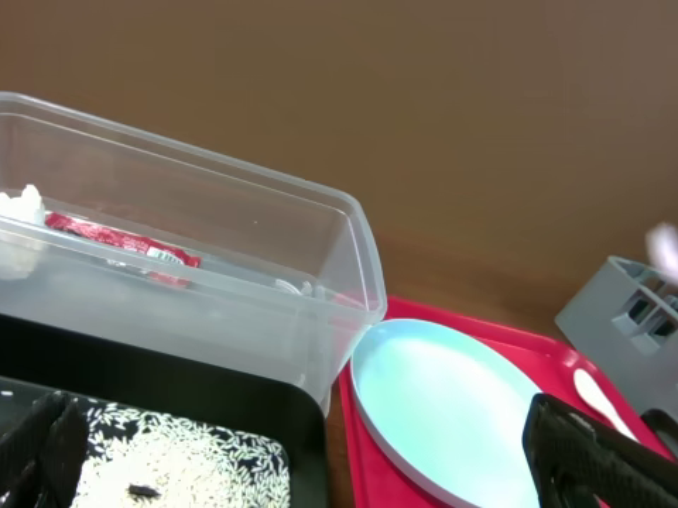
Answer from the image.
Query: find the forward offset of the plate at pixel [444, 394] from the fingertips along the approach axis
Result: 21.8cm
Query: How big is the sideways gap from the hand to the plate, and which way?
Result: right by 11.4cm
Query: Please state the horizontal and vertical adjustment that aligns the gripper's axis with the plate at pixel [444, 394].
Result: right by 11.4cm / down by 19.7cm
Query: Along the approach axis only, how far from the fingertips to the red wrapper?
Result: 30.3cm
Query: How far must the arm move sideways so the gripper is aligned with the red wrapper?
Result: left by 18.8cm
